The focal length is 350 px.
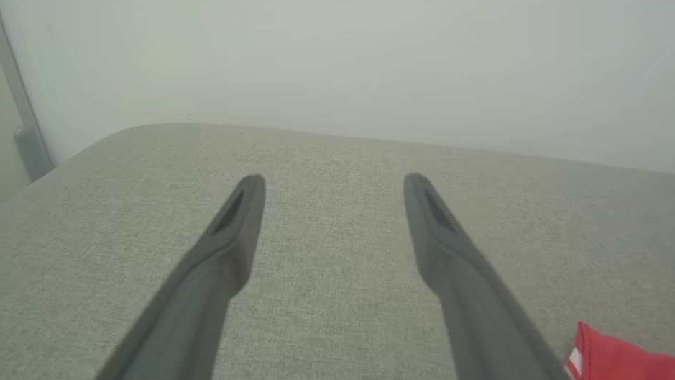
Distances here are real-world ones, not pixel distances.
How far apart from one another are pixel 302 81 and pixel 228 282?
0.57 metres

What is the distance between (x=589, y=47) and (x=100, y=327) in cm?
69.1

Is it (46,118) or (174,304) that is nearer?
(174,304)

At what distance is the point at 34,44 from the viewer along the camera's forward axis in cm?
63.4

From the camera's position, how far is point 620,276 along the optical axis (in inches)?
10.69

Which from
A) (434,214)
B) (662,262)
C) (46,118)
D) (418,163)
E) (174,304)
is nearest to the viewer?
(174,304)

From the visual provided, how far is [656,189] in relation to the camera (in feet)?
1.28

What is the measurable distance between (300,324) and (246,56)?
0.50 meters

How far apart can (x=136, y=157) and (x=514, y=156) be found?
1.503 ft

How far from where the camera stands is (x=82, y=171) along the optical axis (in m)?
0.38

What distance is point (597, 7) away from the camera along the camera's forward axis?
0.49 meters

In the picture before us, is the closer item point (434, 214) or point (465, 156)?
point (434, 214)

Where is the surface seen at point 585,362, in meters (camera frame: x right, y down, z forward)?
(0.140, 0.097, 0.199)

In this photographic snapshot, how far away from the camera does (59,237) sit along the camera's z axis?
0.948 feet

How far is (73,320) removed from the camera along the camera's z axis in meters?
0.23

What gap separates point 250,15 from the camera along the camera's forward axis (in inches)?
21.88

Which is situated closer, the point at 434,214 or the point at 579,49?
the point at 434,214

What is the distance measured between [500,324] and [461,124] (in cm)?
60.3

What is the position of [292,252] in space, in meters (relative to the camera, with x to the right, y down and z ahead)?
(-0.034, 0.048, 0.278)

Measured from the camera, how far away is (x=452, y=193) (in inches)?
13.99

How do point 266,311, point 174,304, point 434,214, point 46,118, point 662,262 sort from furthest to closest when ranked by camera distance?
point 46,118 → point 662,262 → point 266,311 → point 434,214 → point 174,304

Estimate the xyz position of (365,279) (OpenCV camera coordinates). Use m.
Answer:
(0.020, 0.064, 0.260)
